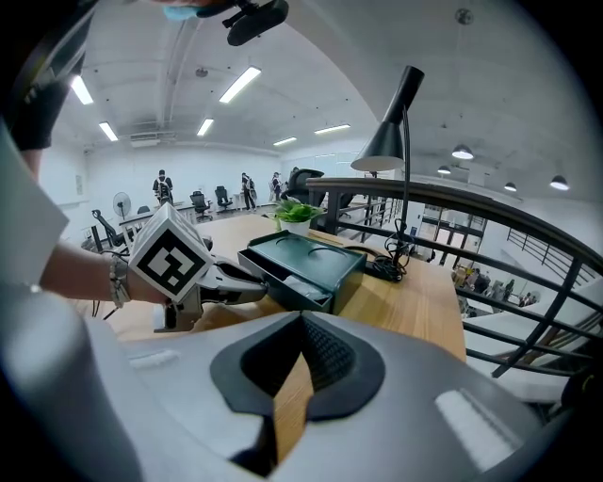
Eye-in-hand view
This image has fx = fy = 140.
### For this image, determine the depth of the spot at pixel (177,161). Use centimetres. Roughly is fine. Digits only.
368

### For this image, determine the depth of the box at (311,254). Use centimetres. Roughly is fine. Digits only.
31

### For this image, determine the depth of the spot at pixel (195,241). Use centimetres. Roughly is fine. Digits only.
13

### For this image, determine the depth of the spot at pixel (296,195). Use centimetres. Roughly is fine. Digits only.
98

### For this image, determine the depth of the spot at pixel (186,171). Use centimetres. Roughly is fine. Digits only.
399

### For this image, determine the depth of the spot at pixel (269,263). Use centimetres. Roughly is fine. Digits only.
29

